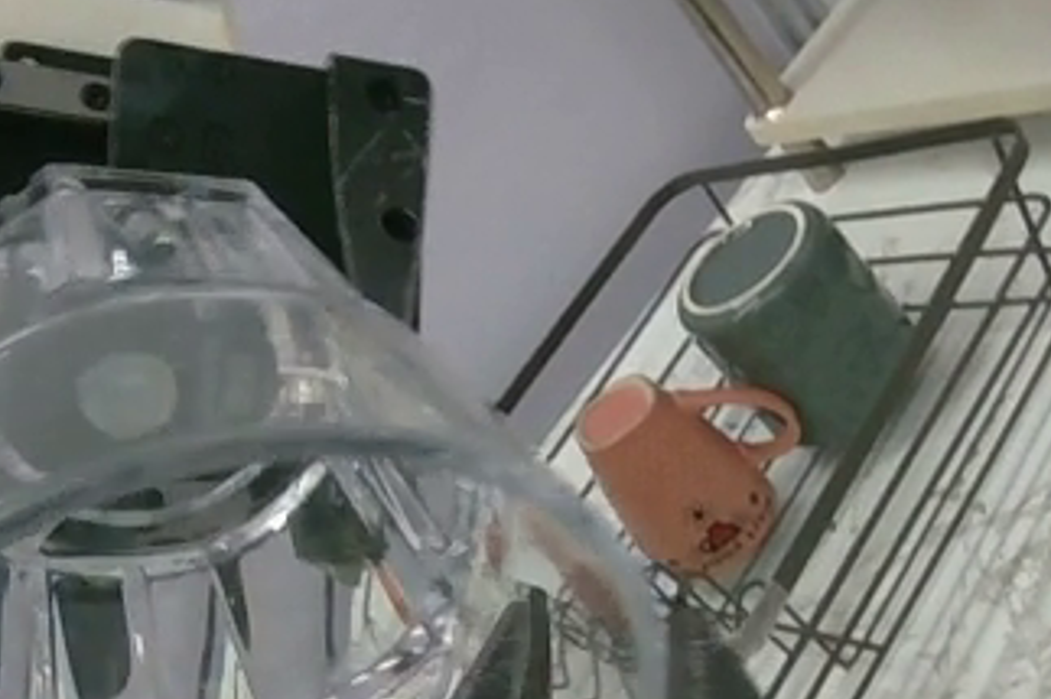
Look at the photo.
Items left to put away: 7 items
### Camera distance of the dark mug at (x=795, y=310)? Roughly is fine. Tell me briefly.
57 cm from the camera.

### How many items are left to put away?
There are 7 items left to put away.

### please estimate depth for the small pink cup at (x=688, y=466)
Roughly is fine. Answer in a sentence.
I'd estimate 58 cm.

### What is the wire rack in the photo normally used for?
It is normally used to hold washed dishes while they dry.

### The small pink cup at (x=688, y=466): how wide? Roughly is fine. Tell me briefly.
roughly 9 cm

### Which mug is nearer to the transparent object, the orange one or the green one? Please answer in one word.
Orange

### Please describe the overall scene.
A dark wire rack stands on a white surface with grey markings and holds a green mug and an orange mug, both upside down. A large transparent object and some black parts occupy the left side of the view. A plain, pale purple wall is visible in the background.

